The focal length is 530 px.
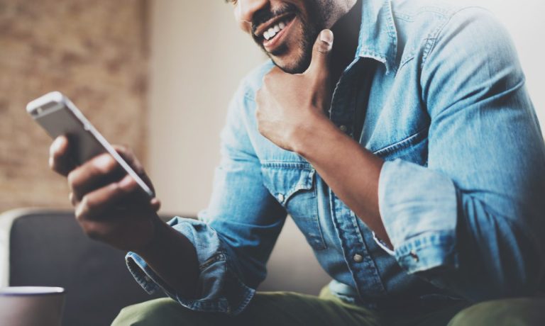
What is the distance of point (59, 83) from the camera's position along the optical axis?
2777 mm

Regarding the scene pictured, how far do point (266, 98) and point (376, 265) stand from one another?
0.34 meters

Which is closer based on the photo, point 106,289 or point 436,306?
point 436,306

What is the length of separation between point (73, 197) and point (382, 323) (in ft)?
1.90

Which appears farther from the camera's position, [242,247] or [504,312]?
[242,247]

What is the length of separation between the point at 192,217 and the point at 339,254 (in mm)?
551

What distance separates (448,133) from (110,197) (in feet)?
1.45

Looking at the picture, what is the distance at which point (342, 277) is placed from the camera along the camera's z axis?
98cm

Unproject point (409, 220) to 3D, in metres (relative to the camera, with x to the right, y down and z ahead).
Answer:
(0.16, 0.07, 0.63)

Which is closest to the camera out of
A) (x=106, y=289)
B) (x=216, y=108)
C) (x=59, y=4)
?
(x=106, y=289)

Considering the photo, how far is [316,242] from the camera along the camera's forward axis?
3.27ft

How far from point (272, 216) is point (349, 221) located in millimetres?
208

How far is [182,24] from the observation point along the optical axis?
2650 millimetres

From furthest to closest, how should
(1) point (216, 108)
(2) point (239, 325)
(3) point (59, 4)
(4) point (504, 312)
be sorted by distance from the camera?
(3) point (59, 4), (1) point (216, 108), (2) point (239, 325), (4) point (504, 312)

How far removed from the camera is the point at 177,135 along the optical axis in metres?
2.64

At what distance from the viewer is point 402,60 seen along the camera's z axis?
849 millimetres

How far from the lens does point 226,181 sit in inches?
41.5

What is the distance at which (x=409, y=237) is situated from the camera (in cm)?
63

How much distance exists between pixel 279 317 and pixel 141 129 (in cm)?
226

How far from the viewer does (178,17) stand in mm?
2699

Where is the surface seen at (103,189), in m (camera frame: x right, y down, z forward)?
(-0.20, 0.03, 0.61)

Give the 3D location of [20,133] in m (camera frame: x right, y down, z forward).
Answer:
(-1.26, -0.15, 2.67)

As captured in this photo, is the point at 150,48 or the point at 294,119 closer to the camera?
the point at 294,119
